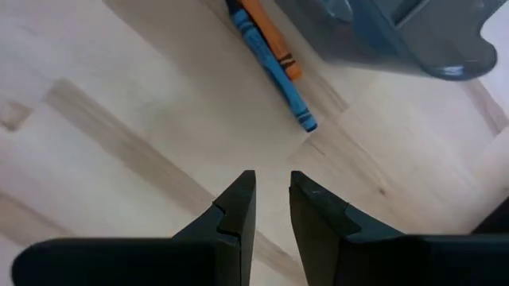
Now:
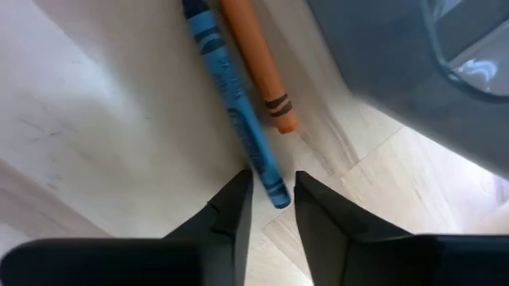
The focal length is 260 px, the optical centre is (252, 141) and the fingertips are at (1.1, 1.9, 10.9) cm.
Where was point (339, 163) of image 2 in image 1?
[333, 109]
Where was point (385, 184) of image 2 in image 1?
[375, 123]
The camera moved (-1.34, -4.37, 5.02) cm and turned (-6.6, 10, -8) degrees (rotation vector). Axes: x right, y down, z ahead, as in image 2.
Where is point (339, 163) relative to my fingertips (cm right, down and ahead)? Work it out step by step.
Match in image 1: (333, 109)
Lens distortion: small
Without the rotation = (333, 109) rotated by (6.6, -10, 8) degrees = (292, 88)
Parallax in y = 88 - 163 = -75 px
Pixels from centre = 88 - 141 = -53 px
Depth = (focal length · move down - pixels from centre · move ahead) / parallax = (260 · (-4.37) - (-53) · 5.02) / (-75) = (-1136.2 - (-266.06)) / (-75) = -870.14 / (-75) = 11.6 cm
Right of the camera = (x - centre x) · depth / focal length = (339 - 252) · 11.6 / 260 = 3.9 cm
Down from the camera = (y - centre y) · depth / focal length = (163 - 141) · 11.6 / 260 = 1.0 cm
Offset = (right, down, depth) - fingertips = (3.9, 1.0, 11.6) - (1.1, 1.9, 10.9) = (2.8, -0.9, 0.7) cm
Between the fingers? maybe
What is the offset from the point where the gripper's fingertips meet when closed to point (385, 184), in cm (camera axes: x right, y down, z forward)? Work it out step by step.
Match in image 1: (375, 123)
Lens distortion: small
Without the rotation = (375, 123) rotated by (6.6, -10, 8) degrees = (328, 108)
Parallax in y = 108 - 184 = -76 px
Pixels from centre = 108 - 141 = -33 px
Depth = (focal length · move down - pixels from centre · move ahead) / parallax = (260 · (-4.37) - (-33) · 5.02) / (-76) = (-1136.2 - (-165.66)) / (-76) = -970.54 / (-76) = 12.8 cm
Right of the camera = (x - centre x) · depth / focal length = (385 - 252) · 12.8 / 260 = 6.5 cm
Down from the camera = (y - centre y) · depth / focal length = (184 - 141) · 12.8 / 260 = 2.1 cm
Offset = (right, down, depth) - fingertips = (6.5, 2.1, 12.8) - (1.1, 1.9, 10.9) = (5.4, 0.2, 1.9) cm
Between the fingers? no
